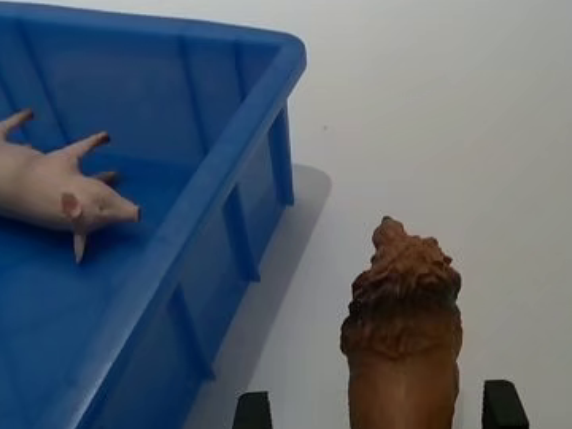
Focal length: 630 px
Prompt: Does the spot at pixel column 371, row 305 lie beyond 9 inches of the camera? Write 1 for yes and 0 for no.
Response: 0

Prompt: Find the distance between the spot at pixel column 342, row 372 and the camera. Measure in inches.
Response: 8.7

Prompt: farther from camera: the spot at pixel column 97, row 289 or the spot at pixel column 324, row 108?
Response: spot at pixel column 324, row 108

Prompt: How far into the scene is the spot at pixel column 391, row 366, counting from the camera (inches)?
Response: 6.2

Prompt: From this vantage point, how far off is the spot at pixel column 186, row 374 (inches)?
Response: 8.1

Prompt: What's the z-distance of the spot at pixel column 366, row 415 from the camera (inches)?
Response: 6.1

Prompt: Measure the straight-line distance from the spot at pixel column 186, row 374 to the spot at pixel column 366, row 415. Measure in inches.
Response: 2.8

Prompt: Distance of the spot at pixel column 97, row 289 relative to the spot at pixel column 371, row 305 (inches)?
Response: 5.3

